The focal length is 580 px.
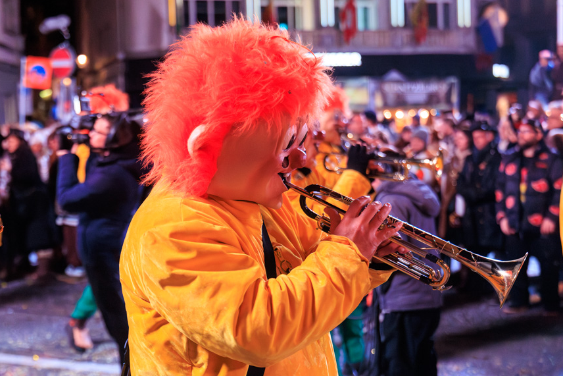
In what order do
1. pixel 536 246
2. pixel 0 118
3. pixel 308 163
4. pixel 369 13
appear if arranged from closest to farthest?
1. pixel 308 163
2. pixel 536 246
3. pixel 0 118
4. pixel 369 13

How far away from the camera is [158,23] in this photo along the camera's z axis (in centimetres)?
1409

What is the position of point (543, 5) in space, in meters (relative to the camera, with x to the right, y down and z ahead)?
(6.96, -4.84, 15.65)

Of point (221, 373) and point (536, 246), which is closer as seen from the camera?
point (221, 373)

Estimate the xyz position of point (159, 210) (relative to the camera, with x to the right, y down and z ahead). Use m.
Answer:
(-0.32, 0.06, 1.53)

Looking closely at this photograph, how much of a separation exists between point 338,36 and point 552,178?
582 inches

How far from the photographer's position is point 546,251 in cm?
605

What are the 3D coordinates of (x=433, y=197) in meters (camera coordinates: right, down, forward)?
(0.88, 0.06, 3.40)

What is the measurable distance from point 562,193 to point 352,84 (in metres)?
17.5

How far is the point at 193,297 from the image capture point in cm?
138

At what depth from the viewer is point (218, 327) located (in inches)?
53.7

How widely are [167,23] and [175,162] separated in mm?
13669

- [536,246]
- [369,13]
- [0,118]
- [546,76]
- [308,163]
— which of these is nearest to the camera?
[308,163]

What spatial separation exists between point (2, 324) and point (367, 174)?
412cm

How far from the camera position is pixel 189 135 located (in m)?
1.57

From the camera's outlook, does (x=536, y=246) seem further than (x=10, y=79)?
No

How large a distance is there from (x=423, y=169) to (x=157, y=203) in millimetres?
5133

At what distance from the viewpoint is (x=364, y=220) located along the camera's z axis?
1.60 metres

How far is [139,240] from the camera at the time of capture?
4.93 feet

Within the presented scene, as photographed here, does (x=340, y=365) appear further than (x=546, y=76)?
No

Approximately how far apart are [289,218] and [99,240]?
8.40ft

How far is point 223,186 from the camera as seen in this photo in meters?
1.60

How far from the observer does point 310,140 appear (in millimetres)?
3440
